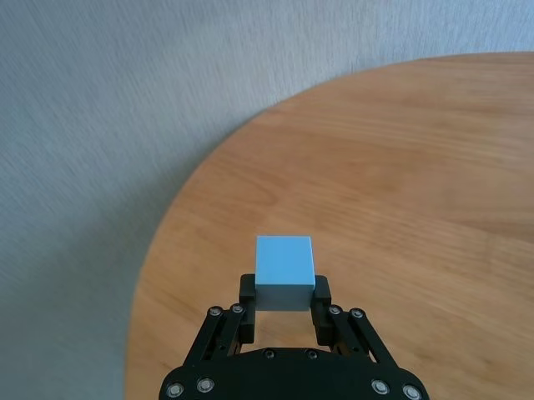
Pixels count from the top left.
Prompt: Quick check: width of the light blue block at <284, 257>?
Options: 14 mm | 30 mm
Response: 30 mm

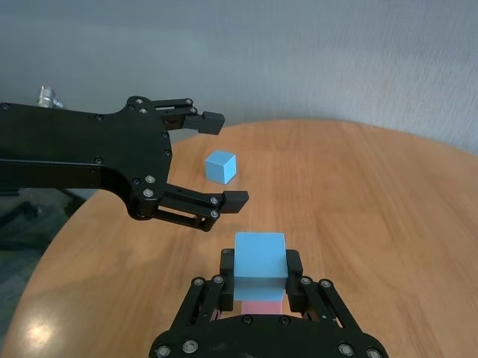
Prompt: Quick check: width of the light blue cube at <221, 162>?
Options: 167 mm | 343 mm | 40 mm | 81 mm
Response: 40 mm

